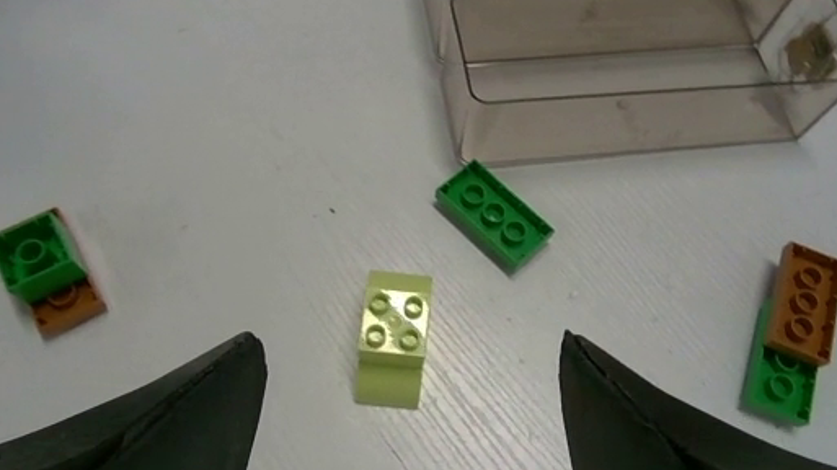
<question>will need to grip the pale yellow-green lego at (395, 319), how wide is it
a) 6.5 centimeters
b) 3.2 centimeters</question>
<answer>b</answer>
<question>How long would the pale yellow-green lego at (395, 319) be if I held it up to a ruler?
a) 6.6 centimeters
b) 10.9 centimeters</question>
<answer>a</answer>
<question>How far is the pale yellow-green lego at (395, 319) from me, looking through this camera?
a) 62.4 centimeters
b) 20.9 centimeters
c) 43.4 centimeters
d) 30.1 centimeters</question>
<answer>d</answer>
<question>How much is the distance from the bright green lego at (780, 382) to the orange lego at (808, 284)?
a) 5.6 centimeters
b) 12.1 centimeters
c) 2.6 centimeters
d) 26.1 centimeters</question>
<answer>a</answer>
